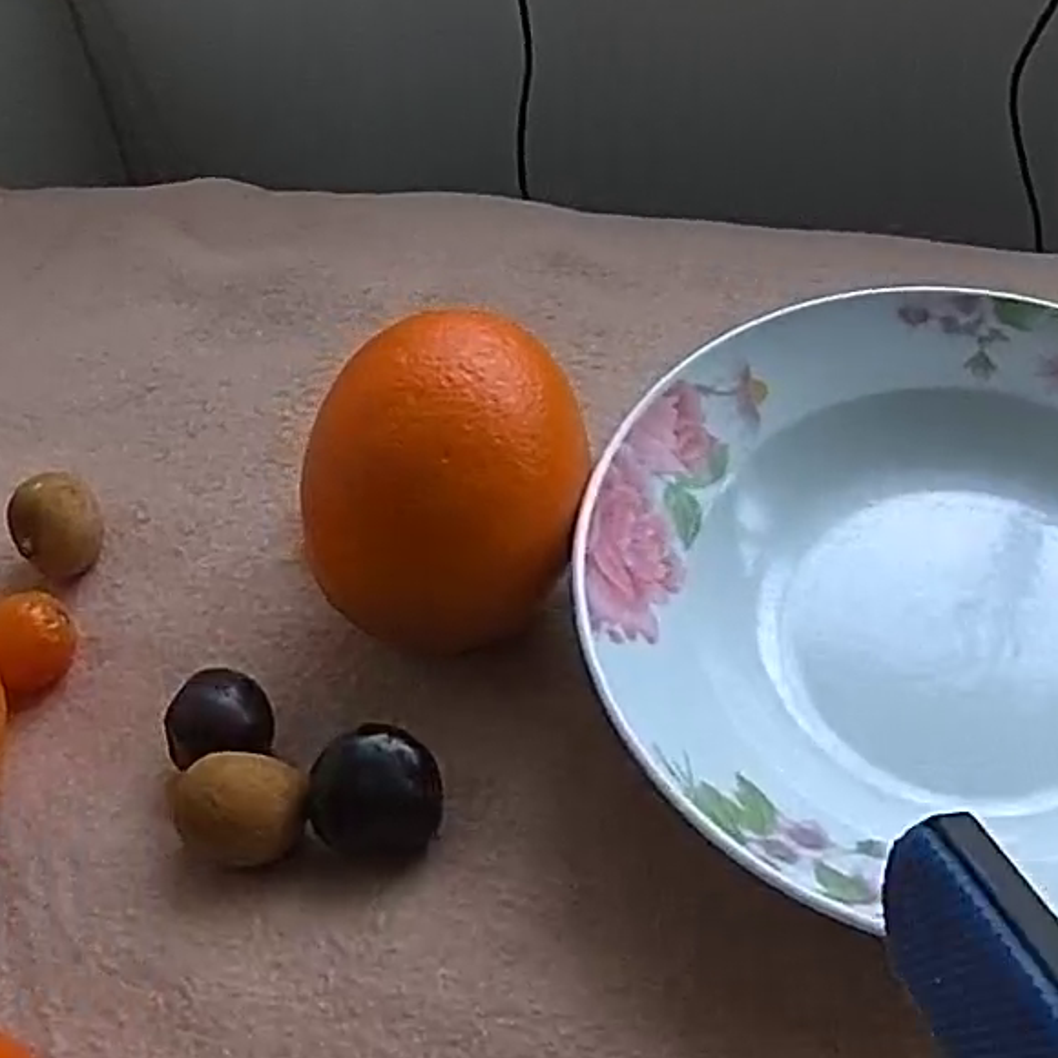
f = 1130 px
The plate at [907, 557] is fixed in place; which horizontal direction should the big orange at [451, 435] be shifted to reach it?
right
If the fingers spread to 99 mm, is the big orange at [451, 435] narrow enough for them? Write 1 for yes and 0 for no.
1
